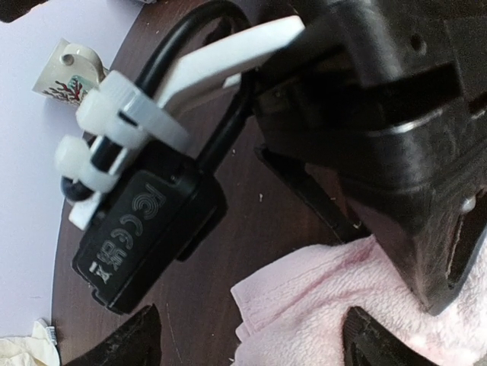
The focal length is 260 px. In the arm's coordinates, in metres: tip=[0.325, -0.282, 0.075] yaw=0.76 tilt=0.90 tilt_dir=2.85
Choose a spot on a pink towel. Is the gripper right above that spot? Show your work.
Pink towel: at (294, 301)
Where the gripper would land: (285, 314)
Error right in the picture ≈ 0.003 m
Error up in the picture ≈ 0.006 m
Picture right, in the arm's axes = (cos(yaw), sin(yaw)) = (cos(0.76), sin(0.76)) = (0.725, 0.689)
Picture up, in the arm's axes = (-sin(yaw), cos(yaw)) = (-0.689, 0.725)
Move = error right × picture right + error up × picture up = 0.003 × (0.725, 0.689) + 0.006 × (-0.689, 0.725) = (-0.002, 0.006) m
Target = tip + move = (0.325, -0.282) + (-0.002, 0.006) = (0.323, -0.276) m
Distance to move = √((-0.002)² + 0.006²) = 0.006 m
Lined up (within 0.02 m)? 0.006 < 0.02, so yes
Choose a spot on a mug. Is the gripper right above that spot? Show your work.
Mug: at (74, 70)
Where the gripper would land: (285, 314)
Error right in the picture ≈ -0.267 m
Error up in the picture ≈ 0.270 m
Picture right, in the arm's axes = (cos(yaw), sin(yaw)) = (cos(0.76), sin(0.76)) = (0.725, 0.689)
Picture up, in the arm's axes = (-sin(yaw), cos(yaw)) = (-0.689, 0.725)
Move = error right × picture right + error up × picture up = -0.267 × (0.725, 0.689) + 0.270 × (-0.689, 0.725) = (-0.380, 0.012) m
Target = tip + move = (0.325, -0.282) + (-0.380, 0.012) = (-0.055, -0.270) m
Distance to move = √((-0.380)² + 0.012²) = 0.380 m
Lined up (within 0.02 m)? 0.380 ≥ 0.02, so no
